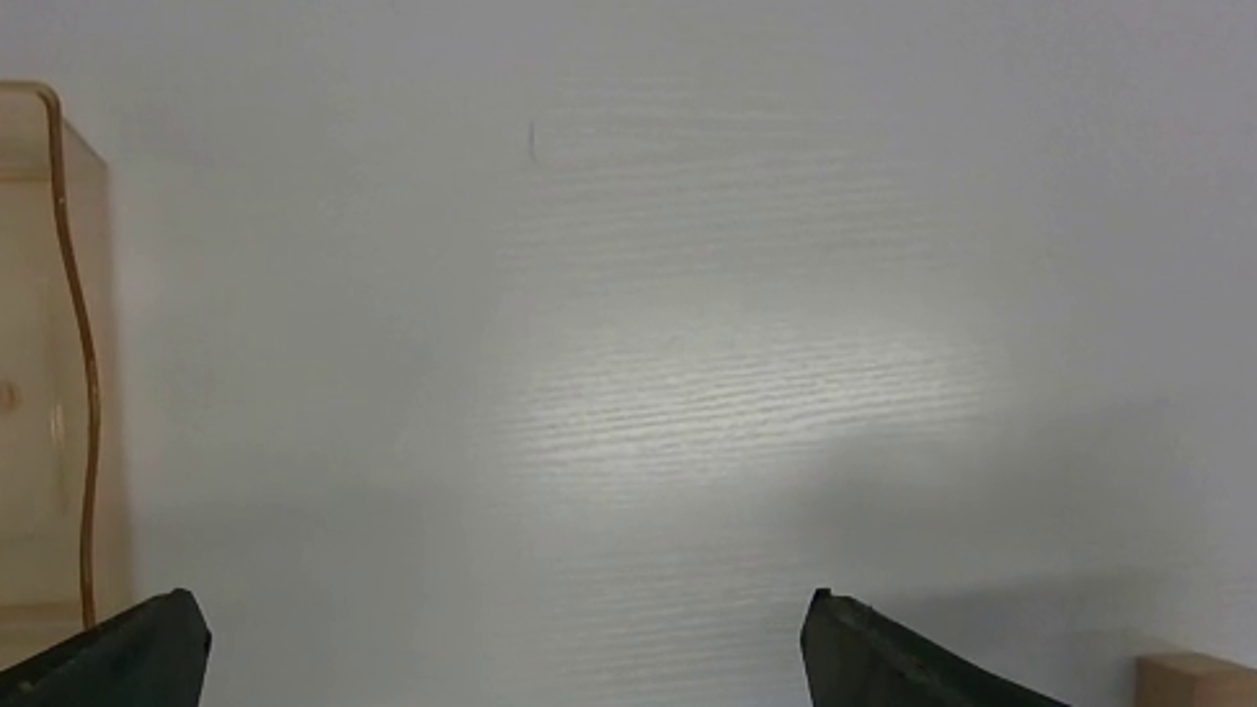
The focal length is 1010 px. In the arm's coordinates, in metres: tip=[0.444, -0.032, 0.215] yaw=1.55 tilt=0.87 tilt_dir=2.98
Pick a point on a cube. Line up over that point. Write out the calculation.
Cube: pixel (1196, 700)
Spot straight below the gripper: (430, 536)
Error right in the image ≈ 0.281 m
Error up in the image ≈ -0.066 m
Image right, in the arm's axes = (cos(yaw), sin(yaw)) = (cos(1.55), sin(1.55)) = (0.021, 1.000)
Image up, in the arm's axes = (-sin(yaw), cos(yaw)) = (-1.000, 0.021)
Move = error right * image right + error up * image up = 0.281 * (0.021, 1.000) + (-0.066) * (-1.000, 0.021) = (0.072, 0.280) m
New position = tip + move = (0.444, -0.032) + (0.072, 0.280) = (0.516, 0.248) m
Distance to move = sqrt(0.072^2 + 0.280^2) = 0.289 m
Lined up already (within 0.02 m)? 0.289 >= 0.02, so no
